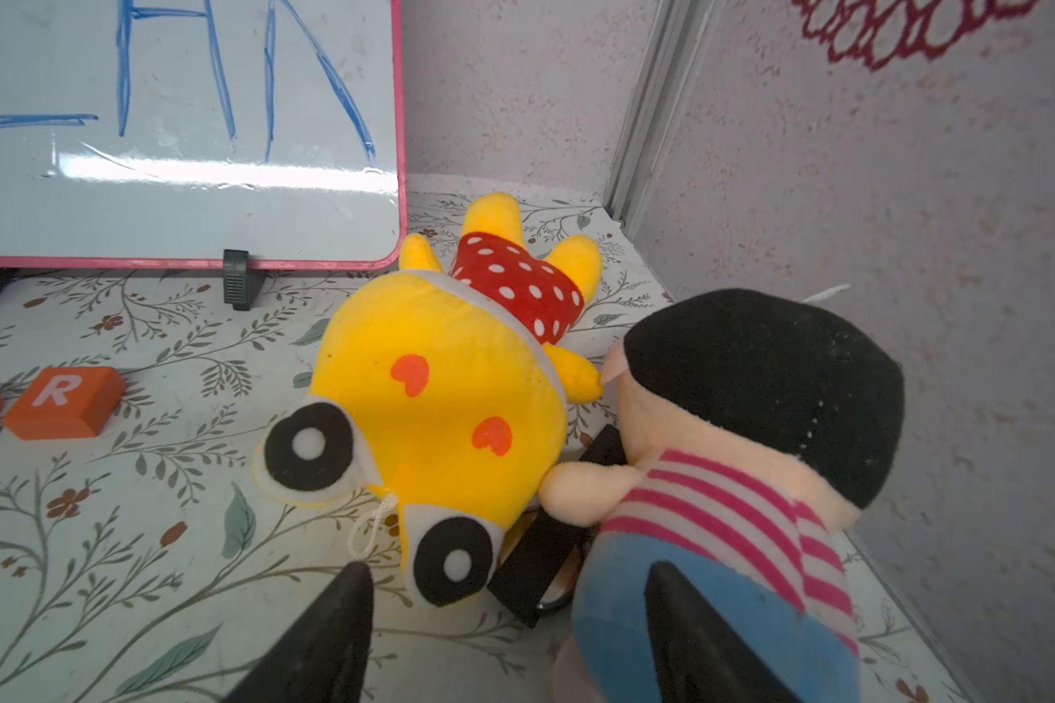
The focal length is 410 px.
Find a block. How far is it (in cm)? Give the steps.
Location: (64, 407)
Edge pixels: (64, 368), (65, 438)
Apparent size = sqrt((65 - 64)^2 + (438 - 368)^2) = 70 px
Real size: about 3.2 cm
Depth = focal length * real size / apparent size = 410 * 3.2 / 70 = 18.7 cm
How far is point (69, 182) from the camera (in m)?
0.233
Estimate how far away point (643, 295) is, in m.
0.352
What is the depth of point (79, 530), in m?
0.166
